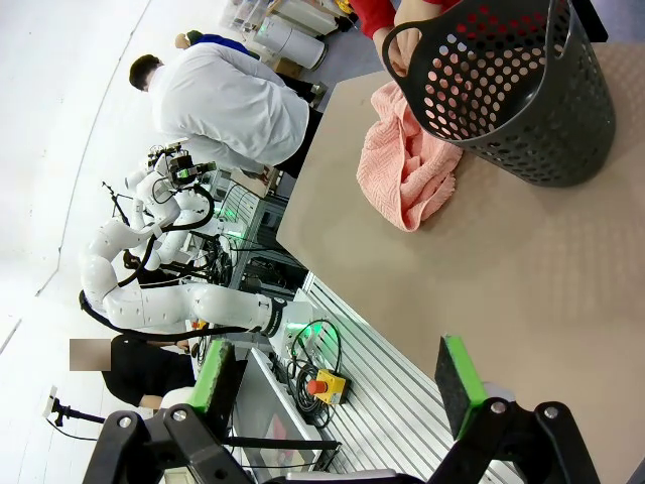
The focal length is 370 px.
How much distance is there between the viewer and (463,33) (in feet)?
1.393

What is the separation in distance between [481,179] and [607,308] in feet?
0.989

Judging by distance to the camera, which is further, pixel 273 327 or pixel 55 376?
pixel 55 376

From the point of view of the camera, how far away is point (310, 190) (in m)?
1.127

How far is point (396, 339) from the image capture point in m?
0.635

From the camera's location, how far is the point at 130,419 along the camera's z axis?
89 millimetres

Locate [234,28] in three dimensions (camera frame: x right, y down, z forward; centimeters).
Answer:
(-101.3, -248.3, 351.5)

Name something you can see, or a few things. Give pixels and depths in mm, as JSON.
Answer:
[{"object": "basket", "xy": [514, 86], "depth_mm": 479}, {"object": "towel", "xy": [403, 166], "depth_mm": 649}]

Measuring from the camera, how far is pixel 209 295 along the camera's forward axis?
0.997 meters

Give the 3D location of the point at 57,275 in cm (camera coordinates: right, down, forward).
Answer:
(-325.2, 33.0, 361.8)

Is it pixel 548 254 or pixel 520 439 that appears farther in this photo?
pixel 548 254

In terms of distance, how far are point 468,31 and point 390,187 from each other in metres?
0.326

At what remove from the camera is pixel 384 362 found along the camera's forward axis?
33.10 inches

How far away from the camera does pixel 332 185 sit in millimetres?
1012

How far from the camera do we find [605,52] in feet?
1.236

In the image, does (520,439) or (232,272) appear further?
(232,272)

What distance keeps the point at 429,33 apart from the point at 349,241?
0.521 meters

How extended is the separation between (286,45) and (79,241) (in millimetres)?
3292
